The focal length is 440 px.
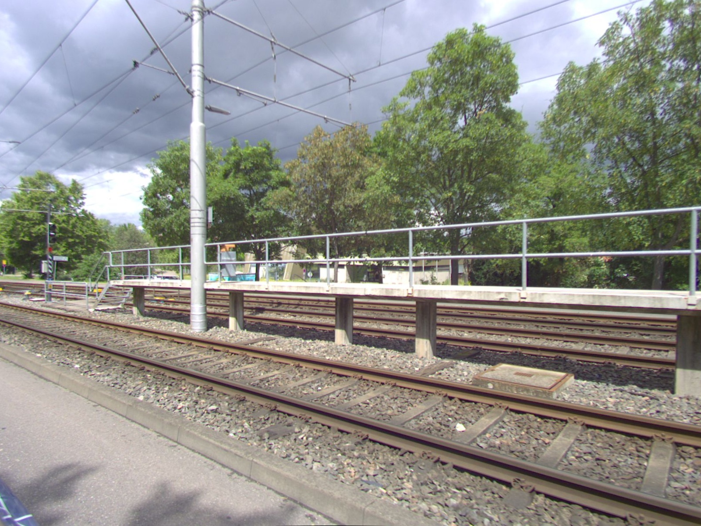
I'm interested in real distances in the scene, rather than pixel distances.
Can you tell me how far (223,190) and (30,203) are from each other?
4969 centimetres

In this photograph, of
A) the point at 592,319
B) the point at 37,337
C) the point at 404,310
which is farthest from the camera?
the point at 404,310

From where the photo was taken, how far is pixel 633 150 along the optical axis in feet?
52.3

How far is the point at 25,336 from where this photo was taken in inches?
379

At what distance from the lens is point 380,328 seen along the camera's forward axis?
8.89m

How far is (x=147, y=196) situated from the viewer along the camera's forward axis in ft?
101

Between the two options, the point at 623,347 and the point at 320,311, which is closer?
the point at 623,347

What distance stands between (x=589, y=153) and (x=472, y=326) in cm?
949

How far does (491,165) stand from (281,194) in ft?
33.8

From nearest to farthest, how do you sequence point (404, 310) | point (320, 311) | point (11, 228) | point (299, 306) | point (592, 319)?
point (592, 319) → point (404, 310) → point (320, 311) → point (299, 306) → point (11, 228)

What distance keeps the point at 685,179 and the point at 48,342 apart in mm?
18141

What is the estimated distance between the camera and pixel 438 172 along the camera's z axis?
65.4 ft

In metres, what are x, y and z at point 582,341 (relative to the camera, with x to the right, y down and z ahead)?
(4.11, 1.35, 7.92)

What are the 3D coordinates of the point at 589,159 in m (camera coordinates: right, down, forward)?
(8.04, -3.38, 15.05)

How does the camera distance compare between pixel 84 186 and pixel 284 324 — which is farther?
pixel 84 186

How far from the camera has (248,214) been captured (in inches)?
996

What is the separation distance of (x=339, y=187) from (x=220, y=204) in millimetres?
8615

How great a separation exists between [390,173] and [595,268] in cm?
2226

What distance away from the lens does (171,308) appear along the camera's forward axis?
636 inches

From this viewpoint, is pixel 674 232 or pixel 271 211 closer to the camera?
pixel 674 232

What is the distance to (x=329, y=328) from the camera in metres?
9.78

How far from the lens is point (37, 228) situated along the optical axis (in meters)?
56.5

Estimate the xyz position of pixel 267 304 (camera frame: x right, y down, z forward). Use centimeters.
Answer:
(-304, 147, 1581)
